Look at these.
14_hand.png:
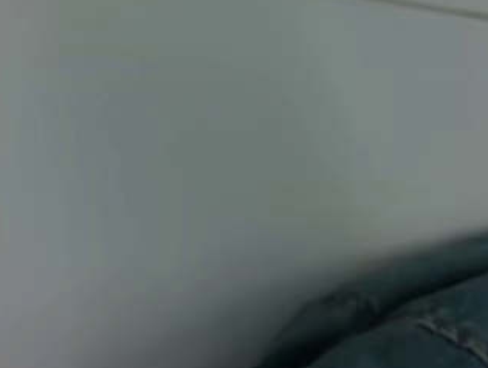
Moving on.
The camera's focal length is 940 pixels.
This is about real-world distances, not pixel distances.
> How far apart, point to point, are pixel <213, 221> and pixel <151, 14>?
about 8.5 cm
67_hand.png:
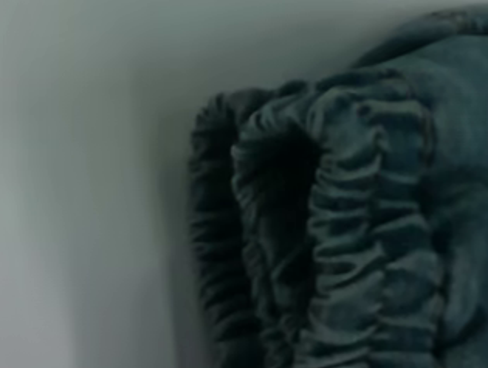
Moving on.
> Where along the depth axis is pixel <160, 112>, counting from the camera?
about 25.2 cm
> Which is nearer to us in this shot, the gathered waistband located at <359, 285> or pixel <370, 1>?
the gathered waistband located at <359, 285>
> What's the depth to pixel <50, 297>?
about 21.7 cm
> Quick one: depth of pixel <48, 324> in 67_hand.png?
about 21.5 cm
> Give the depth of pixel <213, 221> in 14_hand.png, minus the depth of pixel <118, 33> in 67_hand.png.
5.0 cm
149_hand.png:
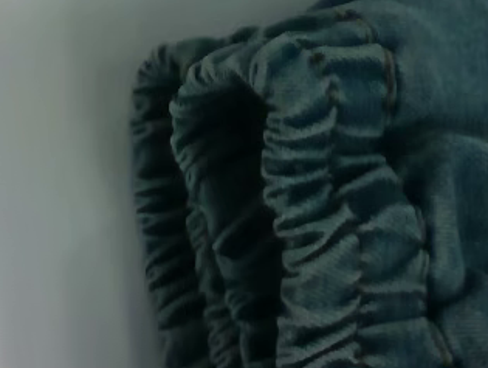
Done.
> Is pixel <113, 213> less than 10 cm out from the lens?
no
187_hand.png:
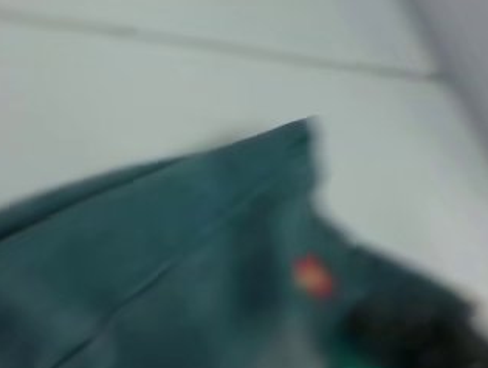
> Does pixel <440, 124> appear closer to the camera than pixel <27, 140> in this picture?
no
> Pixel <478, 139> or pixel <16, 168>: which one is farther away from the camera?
pixel <478, 139>
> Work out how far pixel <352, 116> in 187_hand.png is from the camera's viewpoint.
about 74.2 cm
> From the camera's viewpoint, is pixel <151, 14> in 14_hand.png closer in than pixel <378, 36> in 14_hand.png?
yes
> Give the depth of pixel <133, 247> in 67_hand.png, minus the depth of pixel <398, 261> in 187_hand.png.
-43.5 cm
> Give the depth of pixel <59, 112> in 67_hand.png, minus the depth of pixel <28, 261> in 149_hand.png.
3.5 cm
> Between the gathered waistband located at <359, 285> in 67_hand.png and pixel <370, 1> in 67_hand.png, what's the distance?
about 13.6 cm
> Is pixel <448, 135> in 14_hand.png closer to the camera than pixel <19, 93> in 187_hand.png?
yes
